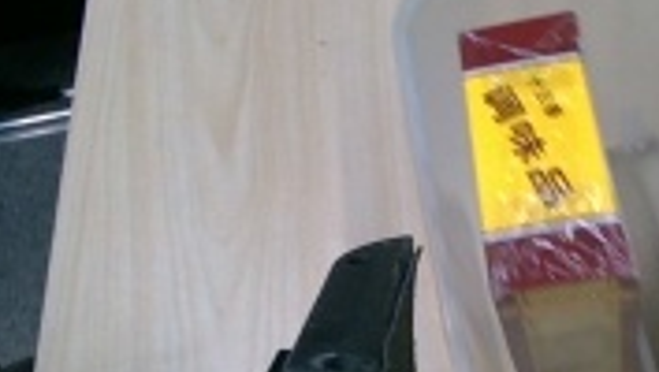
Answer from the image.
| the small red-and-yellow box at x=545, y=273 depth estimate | 4.9 inches |
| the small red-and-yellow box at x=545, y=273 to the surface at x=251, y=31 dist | 10.0 inches |
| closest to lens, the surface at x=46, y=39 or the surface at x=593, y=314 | the surface at x=593, y=314 |
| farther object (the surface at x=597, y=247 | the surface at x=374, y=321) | the surface at x=597, y=247 |
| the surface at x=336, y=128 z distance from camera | 12.5 inches |
